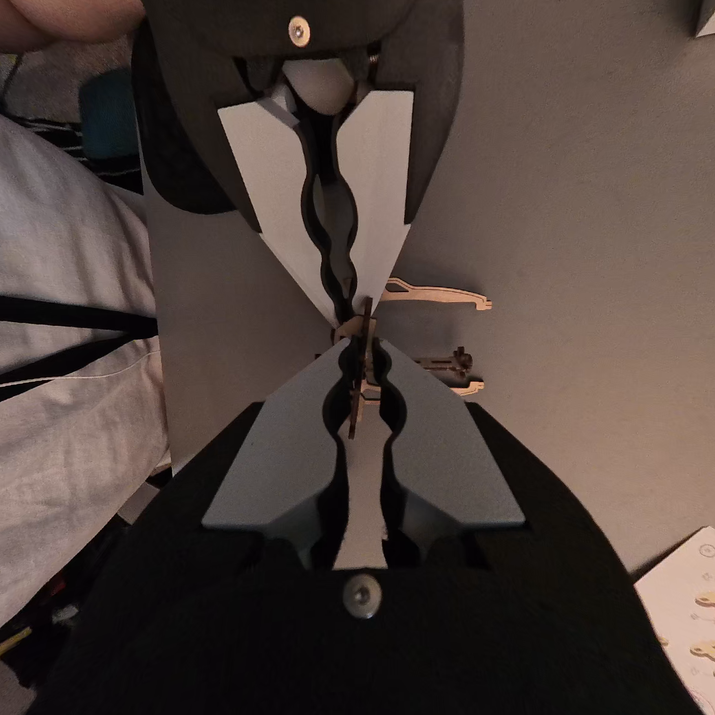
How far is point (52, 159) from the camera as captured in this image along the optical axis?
0.240 m

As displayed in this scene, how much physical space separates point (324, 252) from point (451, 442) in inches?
3.72

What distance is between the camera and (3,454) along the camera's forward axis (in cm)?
20.5

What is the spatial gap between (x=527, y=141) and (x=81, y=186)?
300 mm

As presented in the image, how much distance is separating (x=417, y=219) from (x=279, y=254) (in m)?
0.090

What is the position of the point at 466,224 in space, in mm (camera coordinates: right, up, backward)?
(60, 73, -180)

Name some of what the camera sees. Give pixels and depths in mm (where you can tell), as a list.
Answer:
- slotted bar (446,362): 169 mm
- thin dark plate (359,387)
- long lever (436,294): 179 mm

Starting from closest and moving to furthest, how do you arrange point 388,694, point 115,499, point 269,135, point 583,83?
point 388,694, point 269,135, point 583,83, point 115,499

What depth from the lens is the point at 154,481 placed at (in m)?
0.525

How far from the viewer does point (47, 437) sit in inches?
8.81

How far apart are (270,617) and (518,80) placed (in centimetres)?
22.6

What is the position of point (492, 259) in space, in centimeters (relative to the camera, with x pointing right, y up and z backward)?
(7.4, 5.3, -17.7)

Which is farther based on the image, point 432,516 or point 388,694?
point 432,516

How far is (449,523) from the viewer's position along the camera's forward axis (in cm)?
6.3

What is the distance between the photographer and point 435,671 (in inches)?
1.62

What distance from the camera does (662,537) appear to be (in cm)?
16.2

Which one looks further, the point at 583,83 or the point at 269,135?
the point at 583,83

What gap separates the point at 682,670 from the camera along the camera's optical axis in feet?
0.522
